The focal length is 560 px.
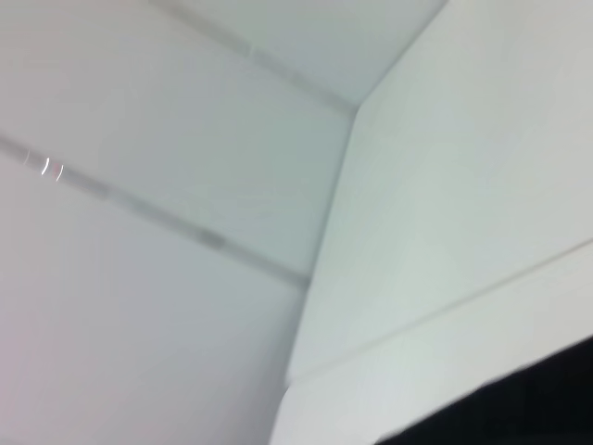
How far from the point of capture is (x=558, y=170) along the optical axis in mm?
485

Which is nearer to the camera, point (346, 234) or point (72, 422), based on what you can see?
point (72, 422)

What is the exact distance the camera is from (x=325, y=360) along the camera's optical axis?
782mm

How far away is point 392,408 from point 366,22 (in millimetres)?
713

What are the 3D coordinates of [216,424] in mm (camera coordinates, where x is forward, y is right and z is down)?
(865, -131, 307)

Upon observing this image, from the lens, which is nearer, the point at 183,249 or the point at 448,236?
the point at 448,236

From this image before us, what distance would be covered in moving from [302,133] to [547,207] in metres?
0.69

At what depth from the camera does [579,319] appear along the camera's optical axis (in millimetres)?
391

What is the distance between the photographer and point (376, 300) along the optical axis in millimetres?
707

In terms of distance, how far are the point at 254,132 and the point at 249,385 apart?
1.507ft

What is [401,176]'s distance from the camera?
80.6cm

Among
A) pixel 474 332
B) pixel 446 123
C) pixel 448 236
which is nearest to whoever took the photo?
pixel 474 332

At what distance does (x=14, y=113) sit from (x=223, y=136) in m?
0.34

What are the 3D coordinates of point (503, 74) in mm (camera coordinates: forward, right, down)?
(655, 233, -173)

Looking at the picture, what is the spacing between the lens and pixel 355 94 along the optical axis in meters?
1.16

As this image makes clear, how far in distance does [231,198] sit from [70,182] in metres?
0.26

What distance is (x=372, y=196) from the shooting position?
2.901ft

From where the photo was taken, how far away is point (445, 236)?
24.23 inches

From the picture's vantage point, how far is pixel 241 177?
3.338 feet

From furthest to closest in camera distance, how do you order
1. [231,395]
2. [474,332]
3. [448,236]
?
[231,395] → [448,236] → [474,332]

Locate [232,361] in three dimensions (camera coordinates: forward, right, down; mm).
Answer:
(906, -113, 221)

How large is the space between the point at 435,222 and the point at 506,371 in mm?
243

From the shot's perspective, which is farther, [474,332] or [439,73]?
[439,73]
